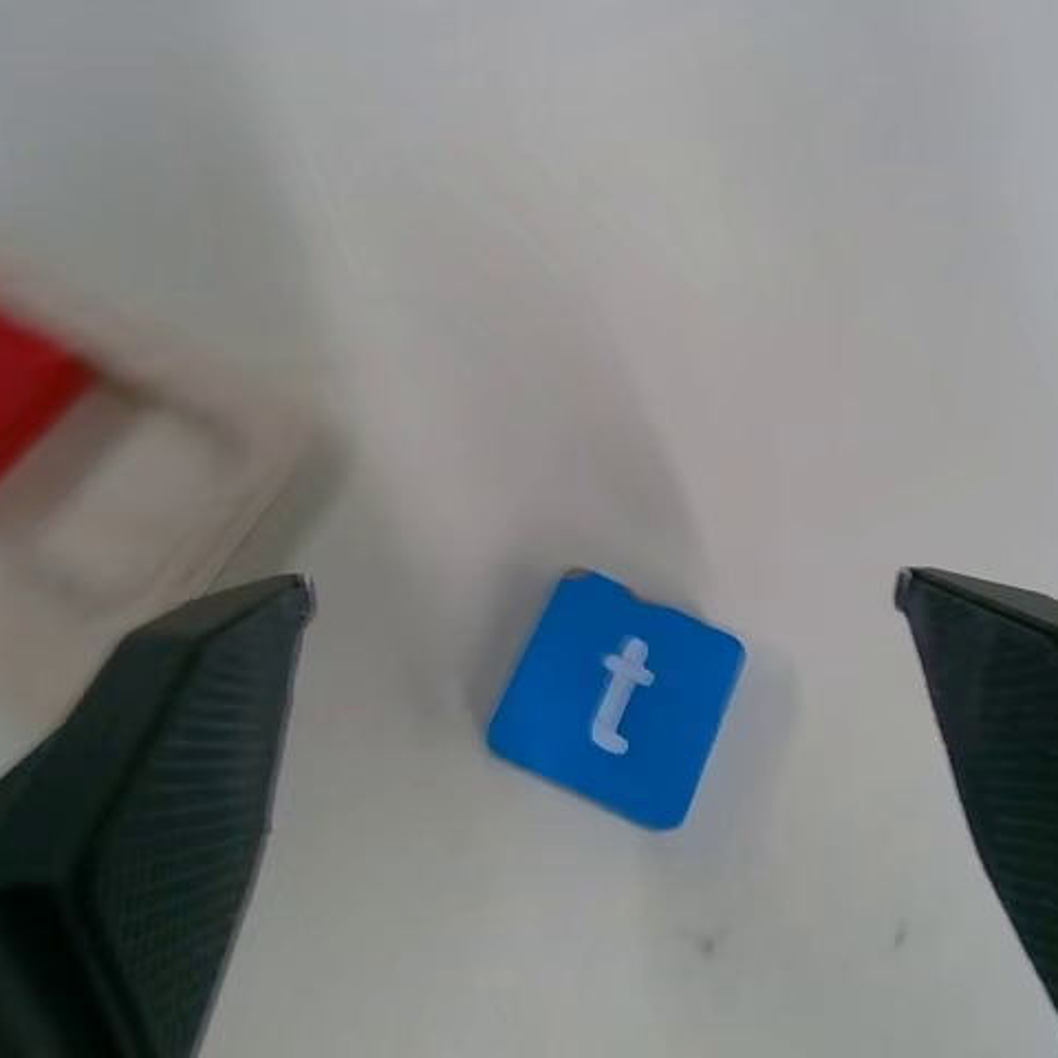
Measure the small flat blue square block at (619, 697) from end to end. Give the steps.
True size ≈ 3.2 cm
Opposite edges: (526, 653), (713, 743)
Size in the image = √((713 − 526)² + (743 − 653)²) = 208 px
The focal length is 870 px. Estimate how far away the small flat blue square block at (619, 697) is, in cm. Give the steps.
Distance from the camera = focal length × true size / size in the image = 870 × 3.2 / 208 = 13.4 cm
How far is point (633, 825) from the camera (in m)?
0.137
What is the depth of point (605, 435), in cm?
16.8
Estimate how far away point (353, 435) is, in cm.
16.1
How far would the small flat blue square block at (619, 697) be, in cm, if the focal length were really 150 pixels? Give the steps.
Distance from the camera = focal length × true size / size in the image = 150 × 3.2 / 208 = 2.3 cm
